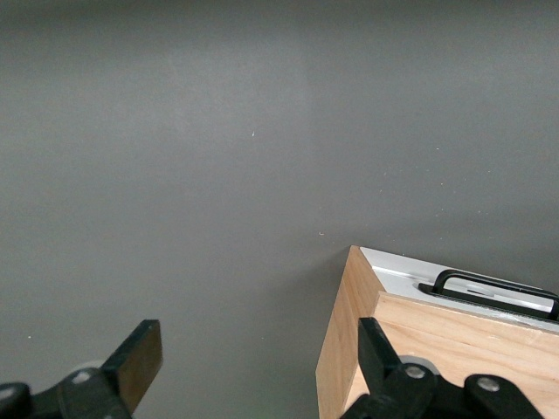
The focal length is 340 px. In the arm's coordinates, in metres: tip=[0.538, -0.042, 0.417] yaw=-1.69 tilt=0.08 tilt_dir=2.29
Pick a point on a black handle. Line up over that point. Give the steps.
Black handle: pixel (445, 275)
Where the gripper would land: (289, 212)
Offset right in the image ~ 0.204 m
Offset up in the image ~ -0.059 m
Image right, in the arm's axes = (cos(yaw), sin(yaw)) = (cos(-1.69), sin(-1.69)) = (-0.119, -0.993)
Image up, in the arm's axes = (-sin(yaw), cos(yaw)) = (0.993, -0.119)
Move = offset right * image right + offset up * image up = 0.204 * (-0.119, -0.993) + (-0.059) * (0.993, -0.119) = (-0.083, -0.196) m
New position = tip + move = (0.538, -0.042) + (-0.083, -0.196) = (0.455, -0.238) m
Length of the move = sqrt((-0.083)**2 + (-0.196)**2) = 0.213 m
Lined up before moving (within 0.02 m)? 0.213 >= 0.02, so no
